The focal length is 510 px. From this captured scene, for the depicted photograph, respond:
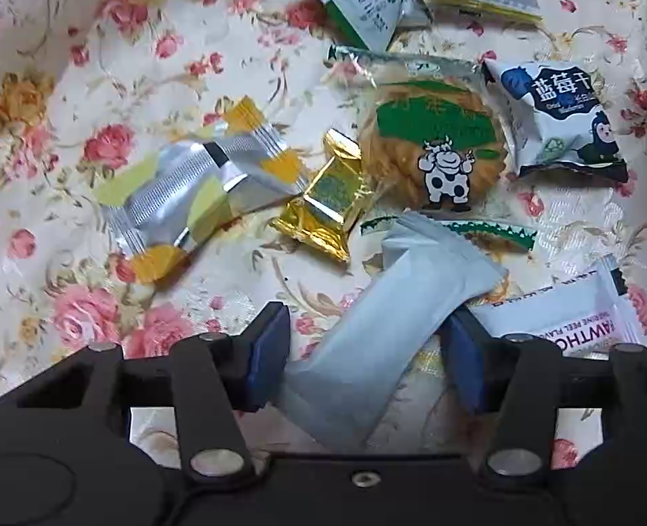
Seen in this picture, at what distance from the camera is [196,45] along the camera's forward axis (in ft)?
0.70

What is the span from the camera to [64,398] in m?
0.09

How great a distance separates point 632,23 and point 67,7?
27.2 cm

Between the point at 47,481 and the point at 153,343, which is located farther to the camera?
the point at 153,343

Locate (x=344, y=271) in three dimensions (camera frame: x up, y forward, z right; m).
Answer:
(-0.003, 0.176, 0.007)

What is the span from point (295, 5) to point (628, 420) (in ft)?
0.71

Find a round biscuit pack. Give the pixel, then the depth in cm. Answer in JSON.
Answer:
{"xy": [434, 144], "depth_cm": 15.6}

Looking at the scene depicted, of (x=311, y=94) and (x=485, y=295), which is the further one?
(x=311, y=94)

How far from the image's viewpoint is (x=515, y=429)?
0.07m

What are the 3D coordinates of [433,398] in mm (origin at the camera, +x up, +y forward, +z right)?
(-45, 160, 35)

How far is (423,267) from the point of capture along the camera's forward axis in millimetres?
156

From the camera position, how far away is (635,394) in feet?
0.24

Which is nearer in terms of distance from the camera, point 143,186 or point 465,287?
point 465,287

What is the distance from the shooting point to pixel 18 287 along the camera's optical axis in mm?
183

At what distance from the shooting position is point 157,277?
0.17 m

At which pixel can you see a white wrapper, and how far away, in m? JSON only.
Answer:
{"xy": [559, 314], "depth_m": 0.152}

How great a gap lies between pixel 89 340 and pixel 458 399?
133mm

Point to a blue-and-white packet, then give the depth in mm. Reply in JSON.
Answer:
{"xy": [559, 120], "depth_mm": 161}

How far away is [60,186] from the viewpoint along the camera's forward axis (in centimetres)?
19.5

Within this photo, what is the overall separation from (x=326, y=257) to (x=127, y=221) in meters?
0.07
